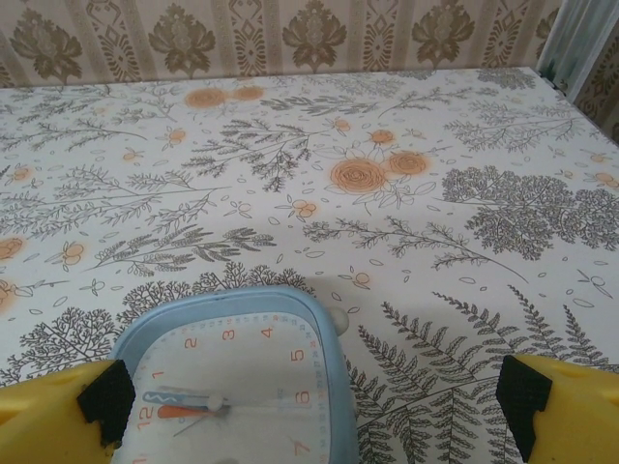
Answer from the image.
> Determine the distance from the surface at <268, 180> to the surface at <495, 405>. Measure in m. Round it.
0.19 m
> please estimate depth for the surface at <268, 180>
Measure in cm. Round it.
27 cm
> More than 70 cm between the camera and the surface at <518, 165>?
no
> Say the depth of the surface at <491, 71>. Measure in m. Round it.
0.40 m
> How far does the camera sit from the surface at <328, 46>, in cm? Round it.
41 cm
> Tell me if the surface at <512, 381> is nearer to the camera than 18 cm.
yes
